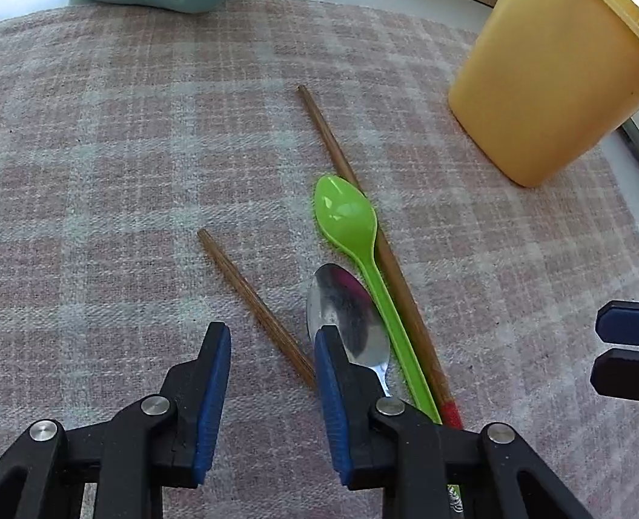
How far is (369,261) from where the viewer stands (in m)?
0.160

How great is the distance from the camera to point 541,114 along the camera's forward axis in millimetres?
172

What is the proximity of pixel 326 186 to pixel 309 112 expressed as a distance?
0.051m

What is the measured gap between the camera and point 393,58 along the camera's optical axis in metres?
0.236

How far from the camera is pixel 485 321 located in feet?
0.563

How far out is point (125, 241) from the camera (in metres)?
0.135

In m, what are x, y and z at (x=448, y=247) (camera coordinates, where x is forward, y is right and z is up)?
(0.182, 0.065, 0.006)

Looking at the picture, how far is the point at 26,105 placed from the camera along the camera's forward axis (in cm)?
14.1

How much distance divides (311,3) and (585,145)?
0.722 ft

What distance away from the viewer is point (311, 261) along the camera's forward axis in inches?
6.15

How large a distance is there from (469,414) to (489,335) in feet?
0.132

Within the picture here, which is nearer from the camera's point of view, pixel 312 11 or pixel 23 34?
pixel 23 34

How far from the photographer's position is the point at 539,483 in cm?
5.6

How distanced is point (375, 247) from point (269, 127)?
7.9cm

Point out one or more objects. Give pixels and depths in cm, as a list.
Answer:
- long brown wooden chopstick [341,154]: 18.0 cm
- bright green plastic spoon [350,221]: 16.0 cm
- pink-and-white checked tablecloth [25,191]: 12.7 cm
- short brown wooden chopstick [252,307]: 14.0 cm

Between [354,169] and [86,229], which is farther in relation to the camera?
[354,169]

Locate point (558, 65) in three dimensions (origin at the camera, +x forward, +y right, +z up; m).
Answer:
(0.145, 0.127, 0.096)

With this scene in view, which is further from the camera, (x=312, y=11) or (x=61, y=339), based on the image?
(x=312, y=11)
